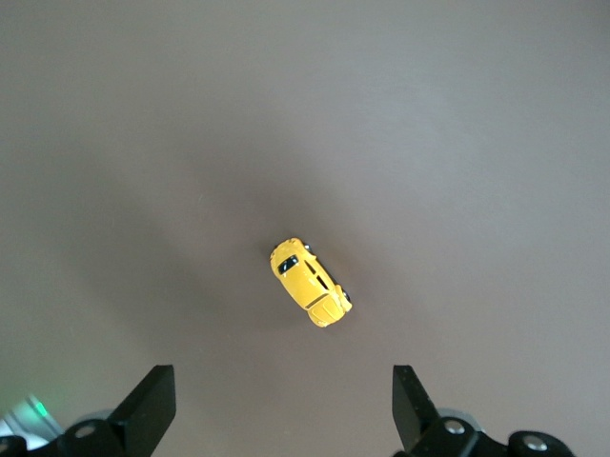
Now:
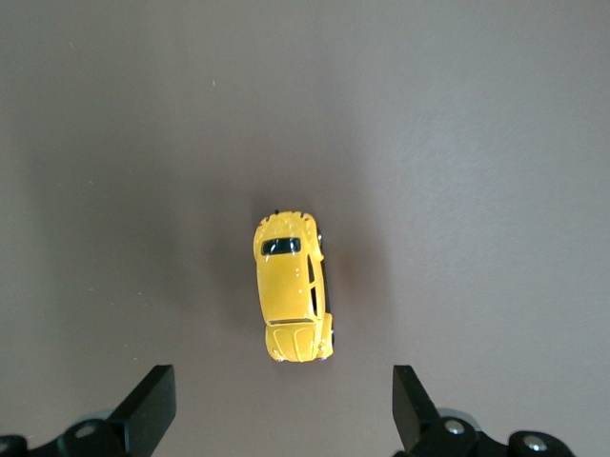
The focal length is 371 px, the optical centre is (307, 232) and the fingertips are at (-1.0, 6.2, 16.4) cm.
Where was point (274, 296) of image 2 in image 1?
[300, 292]
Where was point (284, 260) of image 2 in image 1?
[294, 270]
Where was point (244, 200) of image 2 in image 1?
[254, 251]
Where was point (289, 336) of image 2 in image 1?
[321, 309]
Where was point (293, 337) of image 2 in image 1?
[323, 308]
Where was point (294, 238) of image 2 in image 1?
[293, 255]
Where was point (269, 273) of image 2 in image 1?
[290, 282]
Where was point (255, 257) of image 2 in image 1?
[278, 278]
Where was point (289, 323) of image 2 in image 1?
[316, 302]
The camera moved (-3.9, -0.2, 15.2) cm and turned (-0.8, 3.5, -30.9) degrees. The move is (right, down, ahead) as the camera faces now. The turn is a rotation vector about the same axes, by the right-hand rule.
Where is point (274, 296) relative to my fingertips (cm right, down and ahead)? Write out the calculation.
In image 1: (300, 292)
Lens distortion: small
With the camera's turn undone = (300, 292) rotated by (0.8, -3.5, 30.9) degrees = (250, 269)
Parallax in y = 269 - 296 = -27 px
Pixels from centre = 269 - 232 = 37 px
Depth = (focal length · move down - pixels from centre · move ahead) / parallax = (371 · (-0.2) - 37 · 15.2) / (-27) = (-74.2 - 562.4) / (-27) = -636.6 / (-27) = 23.6 cm
Right of the camera = (x - centre x) · depth / focal length = (274 - 307) · 23.6 / 371 = -2.1 cm
Down from the camera = (y - centre y) · depth / focal length = (296 - 232) · 23.6 / 371 = 4.1 cm
Offset = (right, down, depth) - fingertips = (-2.1, 4.1, 23.6) - (-1.0, 6.2, 16.4) = (-1.1, -2.1, 7.2) cm
Would closing now pinch that exact spot? no
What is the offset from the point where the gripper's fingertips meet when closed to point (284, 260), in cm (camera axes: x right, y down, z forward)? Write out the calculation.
In image 1: (294, 270)
Lens distortion: small
With the camera's turn undone = (294, 270) rotated by (0.8, -3.5, 30.9) degrees = (256, 247)
Parallax in x = 256 - 284 = -28 px
Pixels from centre = 256 - 307 = -51 px
Depth = (focal length · move right - pixels from centre · move ahead) / parallax = (371 · (-3.9) - (-51) · 15.2) / (-28) = (-1446.9 - (-775.2)) / (-28) = -671.7 / (-28) = 24.0 cm
Right of the camera = (x - centre x) · depth / focal length = (284 - 307) · 24.0 / 371 = -1.5 cm
Down from the camera = (y - centre y) · depth / focal length = (260 - 232) · 24.0 / 371 = 1.8 cm
Offset = (right, down, depth) - fingertips = (-1.5, 1.8, 24.0) - (-1.0, 6.2, 16.4) = (-0.5, -4.4, 7.6) cm
Would closing now pinch that exact spot? no
